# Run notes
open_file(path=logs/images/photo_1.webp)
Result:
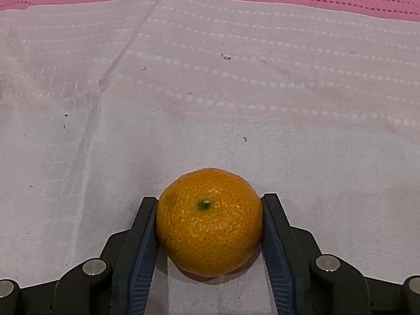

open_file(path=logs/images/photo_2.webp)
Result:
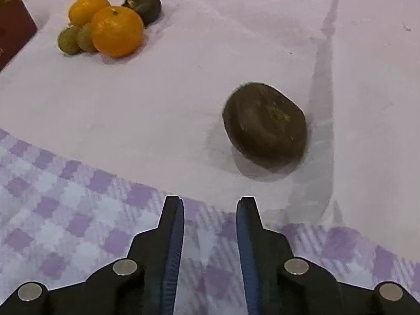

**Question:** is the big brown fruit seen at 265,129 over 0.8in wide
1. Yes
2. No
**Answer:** 1

